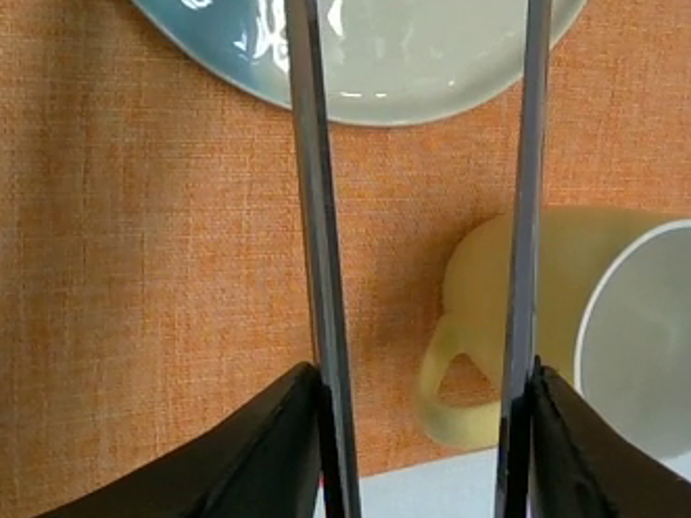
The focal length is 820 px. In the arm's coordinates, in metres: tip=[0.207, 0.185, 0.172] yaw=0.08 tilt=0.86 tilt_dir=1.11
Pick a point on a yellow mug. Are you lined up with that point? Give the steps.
Yellow mug: pixel (650, 301)
Spot straight below the gripper: (210, 266)
Offset right in the image ≈ 0.139 m
Offset up in the image ≈ -0.014 m
Image right, in the arm's axes = (cos(yaw), sin(yaw)) = (cos(0.08), sin(0.08)) = (0.997, 0.080)
Image up, in the arm's axes = (-sin(yaw), cos(yaw)) = (-0.080, 0.997)
Move = offset right × image right + offset up × image up = 0.139 × (0.997, 0.080) + (-0.014) × (-0.080, 0.997) = (0.140, -0.003) m
Goal = tip + move = (0.207, 0.185) + (0.140, -0.003) = (0.347, 0.182) m
Distance to move = √(0.140² + (-0.003)²) = 0.140 m
Lined up (within 0.02 m)? 0.140 ≥ 0.02, so no
